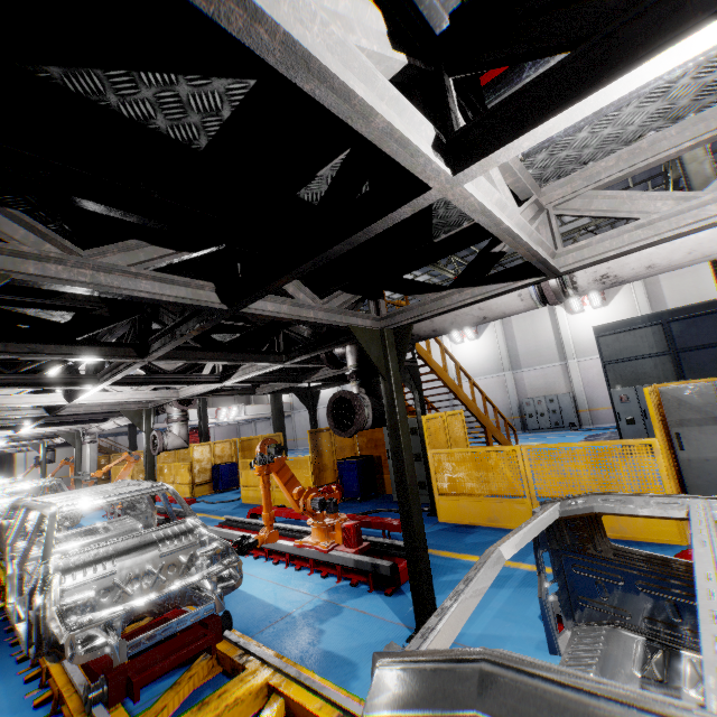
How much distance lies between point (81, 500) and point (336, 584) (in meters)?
3.71

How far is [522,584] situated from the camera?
4656 mm

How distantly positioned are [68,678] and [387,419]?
4.15 meters

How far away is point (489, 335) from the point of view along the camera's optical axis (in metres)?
25.5

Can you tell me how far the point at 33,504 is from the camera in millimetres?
4980

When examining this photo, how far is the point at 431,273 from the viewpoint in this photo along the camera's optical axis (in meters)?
18.5

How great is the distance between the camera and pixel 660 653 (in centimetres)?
169

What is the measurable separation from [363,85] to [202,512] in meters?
13.5

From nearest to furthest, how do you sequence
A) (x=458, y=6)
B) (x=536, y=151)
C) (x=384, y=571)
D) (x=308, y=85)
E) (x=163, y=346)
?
1. (x=308, y=85)
2. (x=458, y=6)
3. (x=536, y=151)
4. (x=163, y=346)
5. (x=384, y=571)

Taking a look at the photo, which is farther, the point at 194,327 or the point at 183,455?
the point at 183,455

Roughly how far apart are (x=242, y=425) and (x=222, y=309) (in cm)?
4737

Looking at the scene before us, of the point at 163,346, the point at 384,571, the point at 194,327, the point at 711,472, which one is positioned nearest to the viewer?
the point at 194,327

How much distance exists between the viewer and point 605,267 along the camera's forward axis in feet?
9.98

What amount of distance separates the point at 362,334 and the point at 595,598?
2893 millimetres

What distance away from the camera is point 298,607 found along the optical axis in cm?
484

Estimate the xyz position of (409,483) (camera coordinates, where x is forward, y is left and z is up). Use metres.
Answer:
(3.96, -0.56, -1.38)

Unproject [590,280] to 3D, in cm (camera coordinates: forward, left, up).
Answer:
(315, -204, 68)

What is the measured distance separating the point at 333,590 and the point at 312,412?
6194 millimetres

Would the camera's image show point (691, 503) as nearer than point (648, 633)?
Yes

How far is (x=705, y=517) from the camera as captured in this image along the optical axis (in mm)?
1372

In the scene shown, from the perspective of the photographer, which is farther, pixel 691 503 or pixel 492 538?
pixel 492 538

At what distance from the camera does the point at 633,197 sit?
9.23ft

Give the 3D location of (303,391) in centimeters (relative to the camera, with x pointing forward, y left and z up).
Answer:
(1109, 171, -102)
